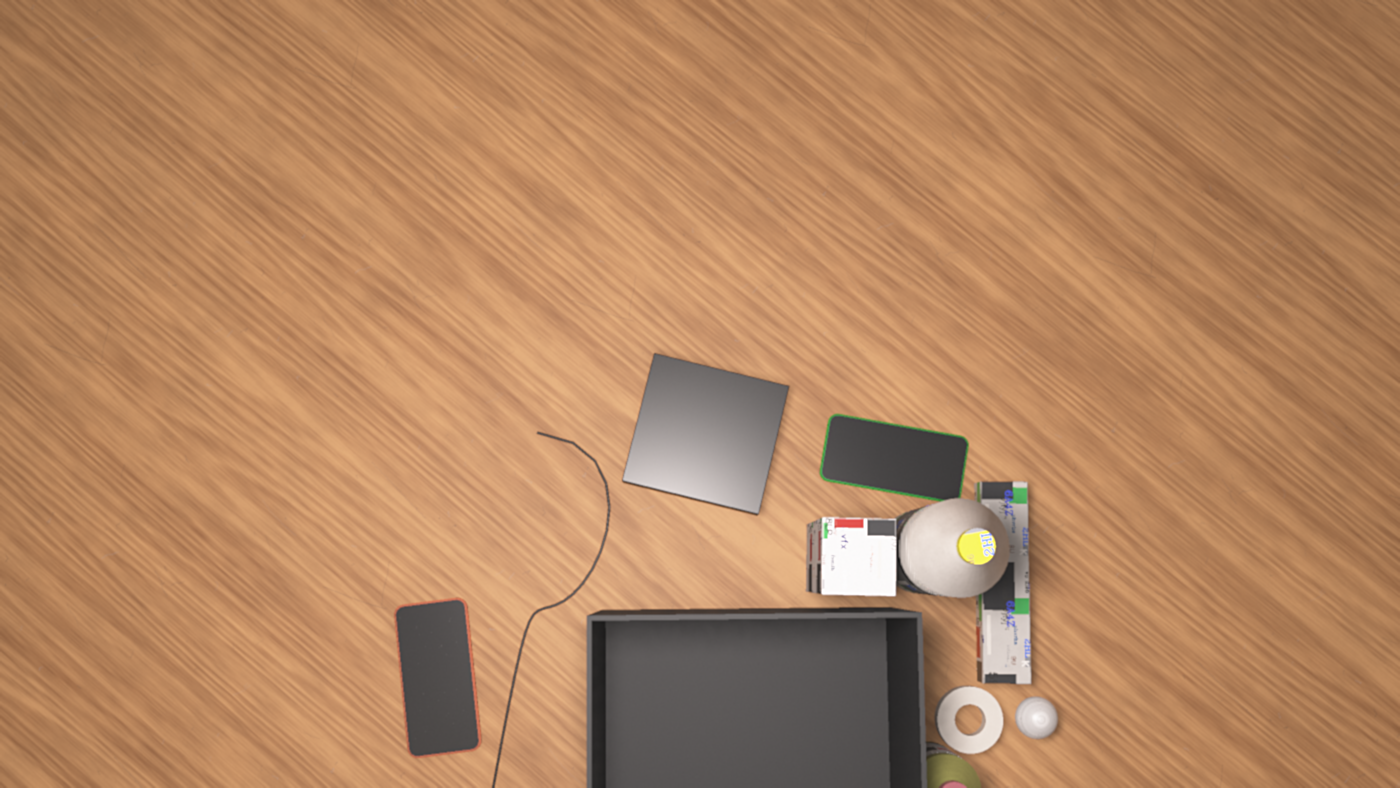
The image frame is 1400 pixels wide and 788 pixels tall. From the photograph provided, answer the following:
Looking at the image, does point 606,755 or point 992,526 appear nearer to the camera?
point 992,526

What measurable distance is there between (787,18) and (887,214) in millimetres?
244

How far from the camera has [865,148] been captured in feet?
5.223

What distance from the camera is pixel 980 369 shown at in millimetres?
1563

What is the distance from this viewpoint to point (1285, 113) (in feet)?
5.247

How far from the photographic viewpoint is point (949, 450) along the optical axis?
1544mm

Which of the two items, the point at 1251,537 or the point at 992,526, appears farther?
the point at 1251,537

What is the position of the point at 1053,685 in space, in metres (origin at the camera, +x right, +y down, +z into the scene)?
(0.367, 0.302, 1.524)

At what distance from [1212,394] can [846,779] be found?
22.08 inches

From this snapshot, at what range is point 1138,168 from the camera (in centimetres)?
159.1

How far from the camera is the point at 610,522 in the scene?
154.1cm

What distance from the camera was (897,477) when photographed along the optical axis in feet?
5.054

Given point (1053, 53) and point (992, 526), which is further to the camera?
point (1053, 53)

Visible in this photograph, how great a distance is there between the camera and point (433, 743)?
4.937 ft

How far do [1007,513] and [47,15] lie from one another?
1164 mm

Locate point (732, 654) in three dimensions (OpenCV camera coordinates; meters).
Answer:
(0.034, 0.270, 1.523)

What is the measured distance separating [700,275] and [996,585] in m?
0.448

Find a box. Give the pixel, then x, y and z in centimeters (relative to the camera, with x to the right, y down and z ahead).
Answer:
(851,556), at (13.9, 14.9, 134.7)
